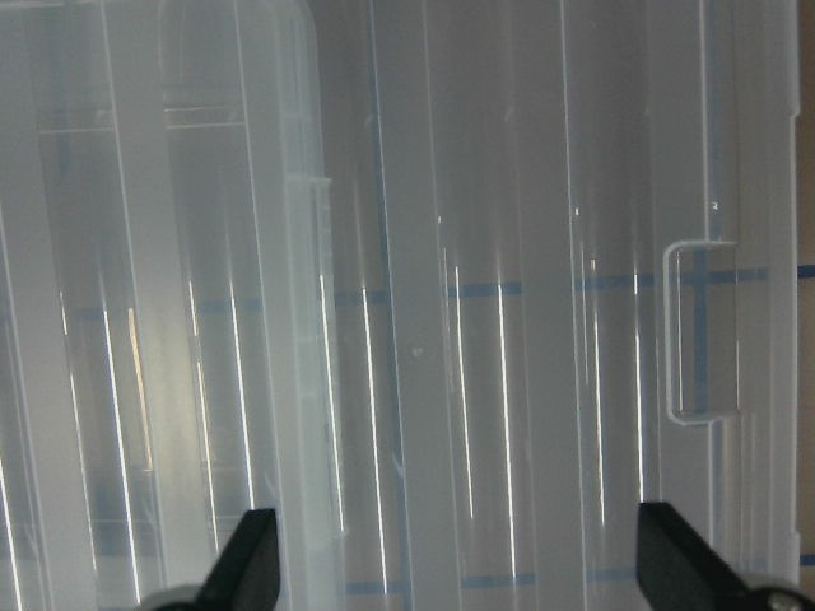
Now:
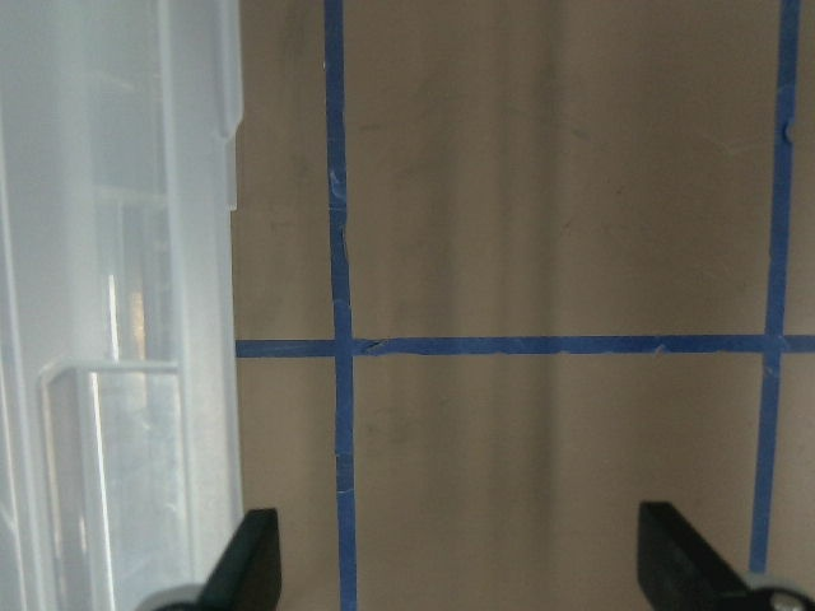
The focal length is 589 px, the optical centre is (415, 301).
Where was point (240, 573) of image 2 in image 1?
on the gripper
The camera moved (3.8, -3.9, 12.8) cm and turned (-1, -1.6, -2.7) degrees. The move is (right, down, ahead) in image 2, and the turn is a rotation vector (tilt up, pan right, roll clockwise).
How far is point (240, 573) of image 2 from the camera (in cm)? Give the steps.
Match in image 1: it moves with the camera, so can't triangulate
Depth by eye ≈ 11.5 cm
